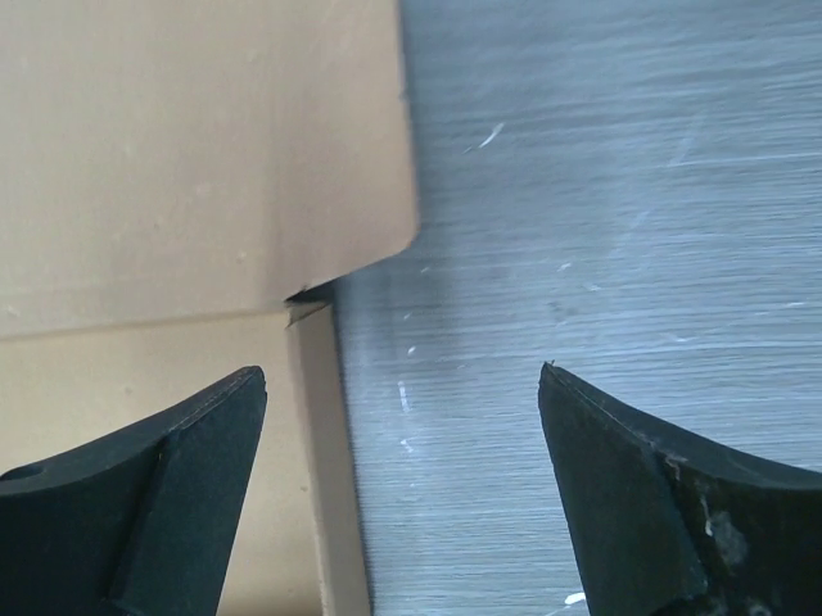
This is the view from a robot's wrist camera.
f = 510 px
Which side would I find the box located at (207, 154) on relative to my fingers, left or right?
left
how much further forward from fingertips to the box located at (207, 154)
Measure in centimeters.
around 14.0 cm
